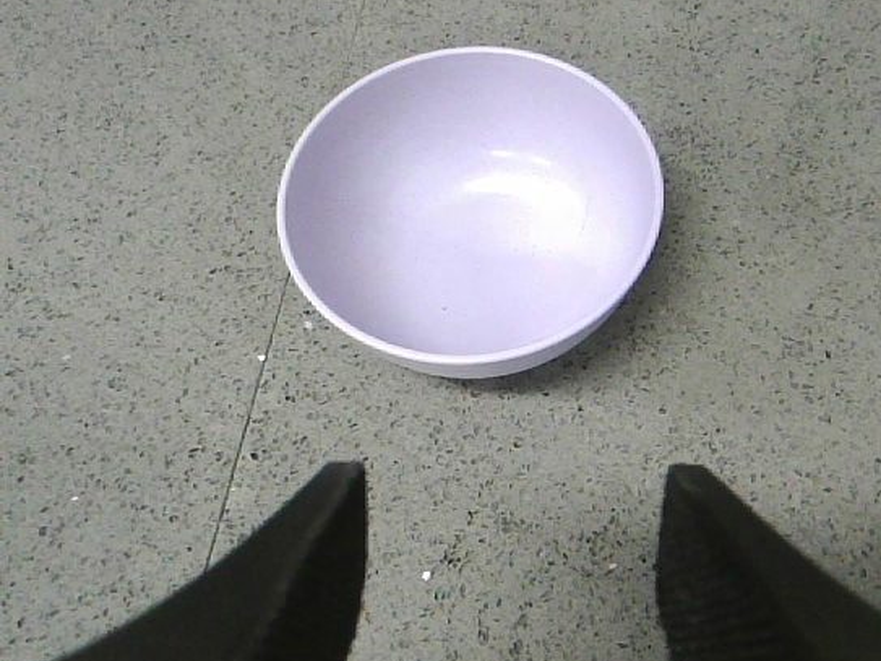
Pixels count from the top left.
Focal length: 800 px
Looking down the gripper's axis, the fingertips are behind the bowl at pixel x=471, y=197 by 0.231 m.
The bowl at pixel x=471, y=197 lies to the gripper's left.
